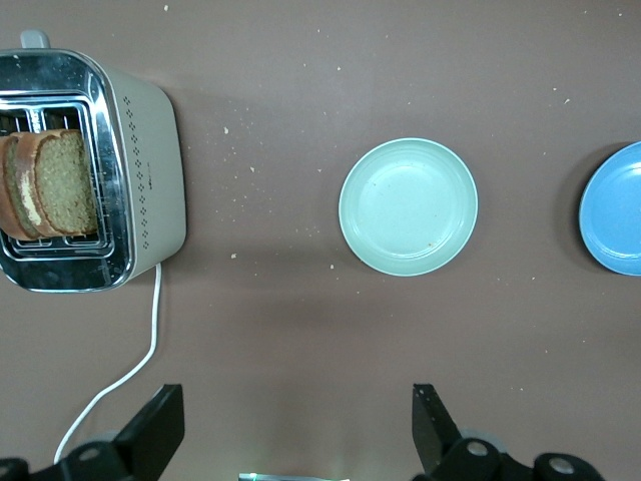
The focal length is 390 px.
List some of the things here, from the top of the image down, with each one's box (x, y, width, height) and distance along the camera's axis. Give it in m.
white toaster: [0, 30, 186, 263], 0.408 m
bread slice: [15, 129, 82, 108], 0.367 m
bread slice: [0, 134, 40, 107], 0.363 m
mint green plate: [339, 138, 139, 139], 0.571 m
blue plate: [579, 142, 62, 134], 0.563 m

